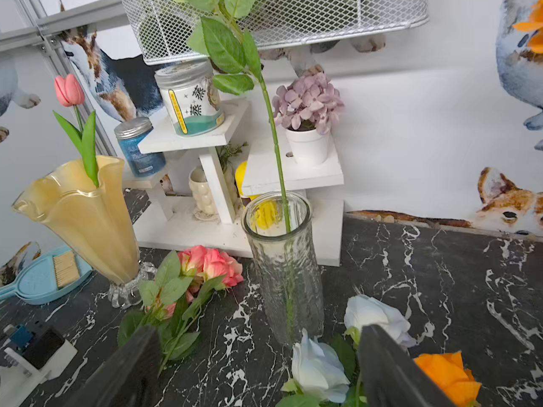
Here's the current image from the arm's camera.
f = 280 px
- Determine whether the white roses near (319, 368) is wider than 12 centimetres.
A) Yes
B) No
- B) No
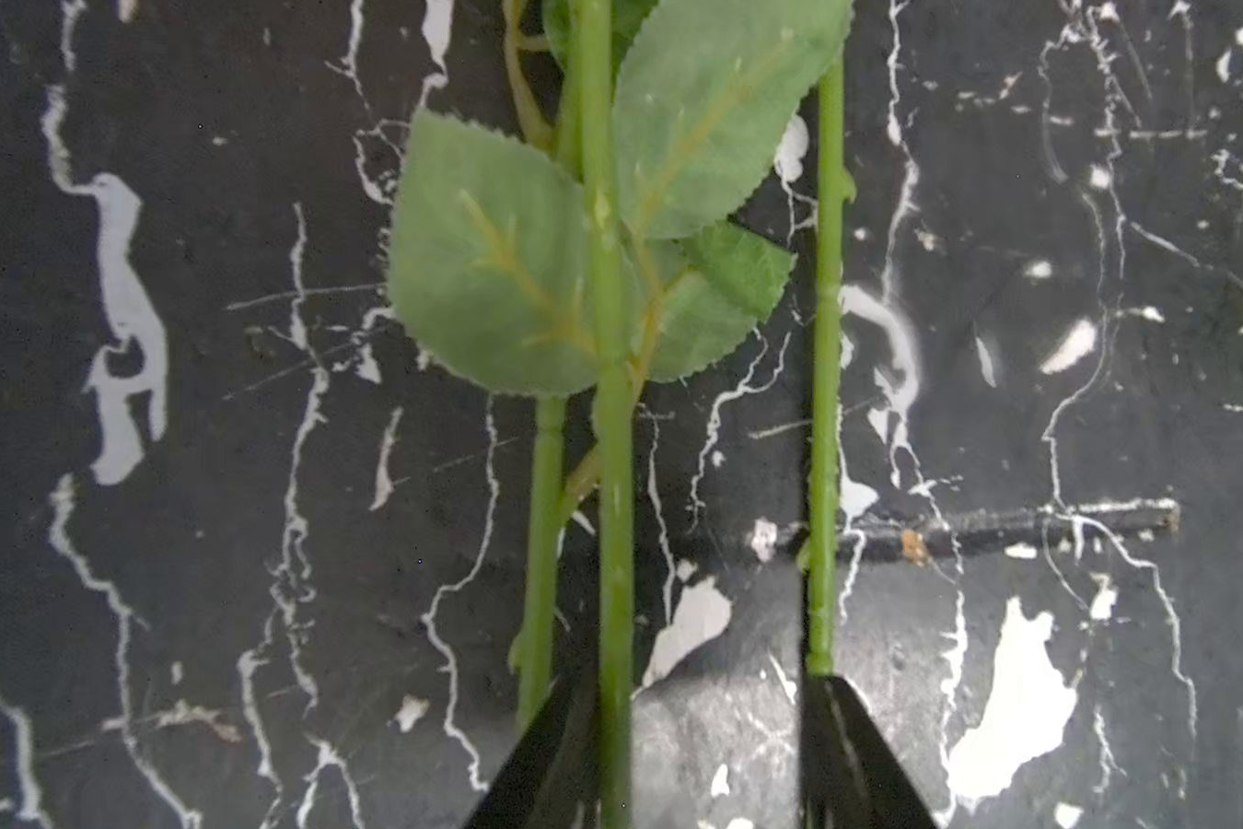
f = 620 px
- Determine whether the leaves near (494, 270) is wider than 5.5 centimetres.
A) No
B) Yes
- A) No
